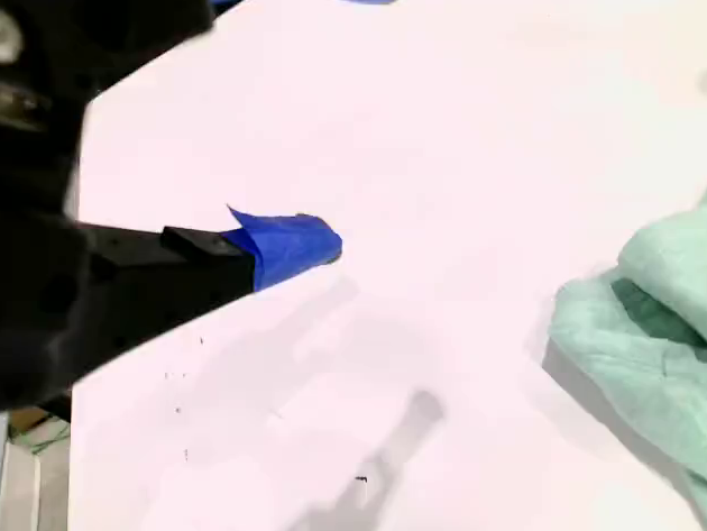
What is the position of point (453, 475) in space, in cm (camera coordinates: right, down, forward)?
(2.8, 6.4, 13.6)

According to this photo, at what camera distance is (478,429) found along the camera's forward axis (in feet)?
0.45

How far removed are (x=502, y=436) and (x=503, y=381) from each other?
1.6cm

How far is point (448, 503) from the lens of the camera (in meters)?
0.13

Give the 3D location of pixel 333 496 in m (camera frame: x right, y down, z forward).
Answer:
(-0.005, 0.075, 0.147)

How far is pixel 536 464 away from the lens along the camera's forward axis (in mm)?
127

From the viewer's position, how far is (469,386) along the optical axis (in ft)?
0.47

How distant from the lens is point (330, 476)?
0.15 meters

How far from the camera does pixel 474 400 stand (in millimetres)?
142

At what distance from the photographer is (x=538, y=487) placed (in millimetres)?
124

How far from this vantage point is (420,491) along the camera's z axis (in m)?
0.14

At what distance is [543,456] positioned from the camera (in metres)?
0.13

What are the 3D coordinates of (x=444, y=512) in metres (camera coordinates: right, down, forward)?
(0.025, 0.073, 0.132)

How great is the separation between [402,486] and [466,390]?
35 millimetres
